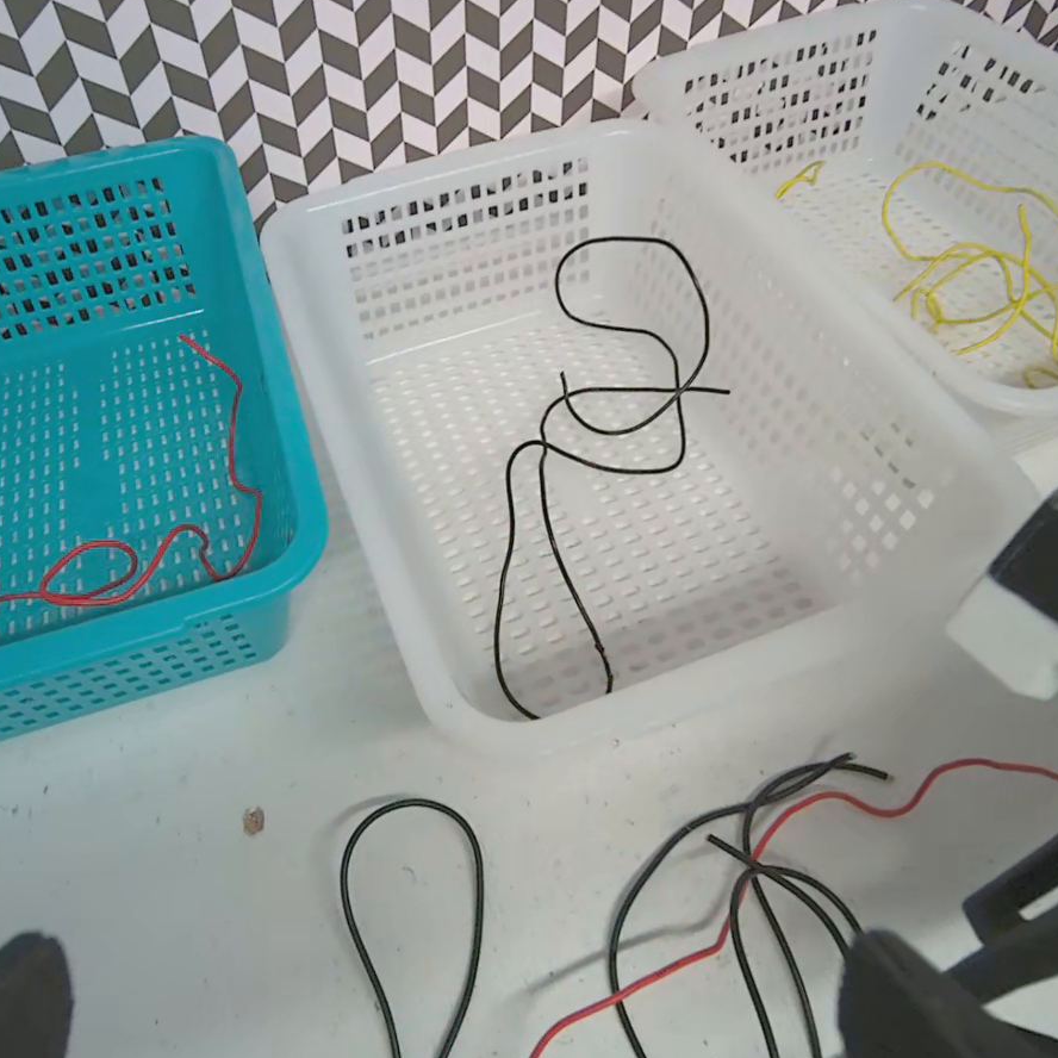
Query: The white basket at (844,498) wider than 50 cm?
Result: no
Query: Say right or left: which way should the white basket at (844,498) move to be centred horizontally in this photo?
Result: left
